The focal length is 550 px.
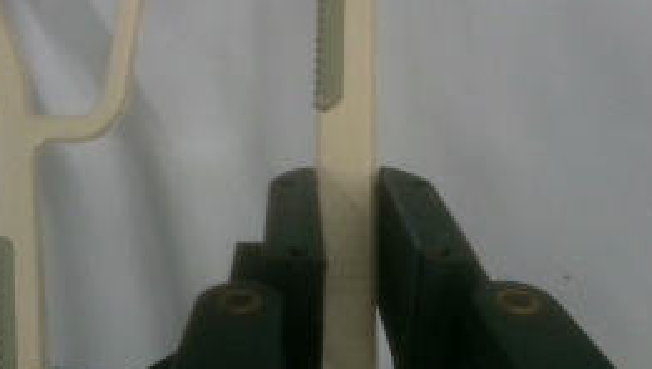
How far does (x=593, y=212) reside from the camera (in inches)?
6.34

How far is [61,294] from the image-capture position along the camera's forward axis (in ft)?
0.51

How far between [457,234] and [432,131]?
87 millimetres

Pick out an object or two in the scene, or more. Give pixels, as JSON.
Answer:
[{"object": "cream plastic hanger", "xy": [344, 26]}]

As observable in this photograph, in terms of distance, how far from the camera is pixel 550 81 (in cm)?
16.7

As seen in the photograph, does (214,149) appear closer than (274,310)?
No

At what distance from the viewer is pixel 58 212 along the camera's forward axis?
0.16 m

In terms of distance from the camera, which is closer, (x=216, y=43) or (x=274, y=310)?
(x=274, y=310)

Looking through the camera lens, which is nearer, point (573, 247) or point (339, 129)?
point (339, 129)

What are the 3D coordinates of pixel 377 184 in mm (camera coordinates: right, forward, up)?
(9, 94, 0)

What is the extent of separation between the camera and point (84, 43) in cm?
16.7

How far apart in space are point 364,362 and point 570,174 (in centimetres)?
10.3

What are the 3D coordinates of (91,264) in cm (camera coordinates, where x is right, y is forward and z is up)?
(-6.9, 15.7, -2.4)

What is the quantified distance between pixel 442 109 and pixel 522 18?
0.125ft

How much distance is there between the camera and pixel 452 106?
165 mm

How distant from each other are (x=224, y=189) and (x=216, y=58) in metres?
0.04

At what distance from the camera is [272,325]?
0.217ft

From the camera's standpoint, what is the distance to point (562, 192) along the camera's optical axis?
6.37 inches
